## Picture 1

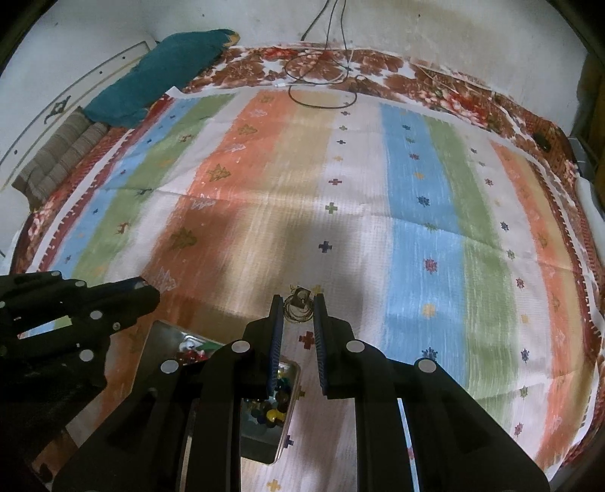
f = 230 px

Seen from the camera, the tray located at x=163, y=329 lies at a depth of 18.2 centimeters.
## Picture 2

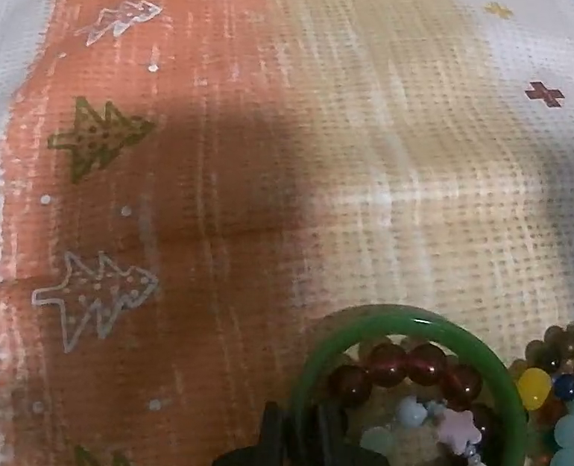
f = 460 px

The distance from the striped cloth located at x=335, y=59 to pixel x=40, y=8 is 16.1 centimeters.
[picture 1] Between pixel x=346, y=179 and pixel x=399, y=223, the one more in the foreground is pixel x=399, y=223.
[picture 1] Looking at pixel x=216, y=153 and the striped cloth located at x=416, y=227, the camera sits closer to the striped cloth located at x=416, y=227.
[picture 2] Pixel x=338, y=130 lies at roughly 16.7 centimeters from the camera.
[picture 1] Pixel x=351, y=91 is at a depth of 52.5 centimeters.
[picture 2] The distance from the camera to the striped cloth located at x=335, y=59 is 18.4 centimeters.
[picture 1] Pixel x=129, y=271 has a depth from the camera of 26.4 centimeters.
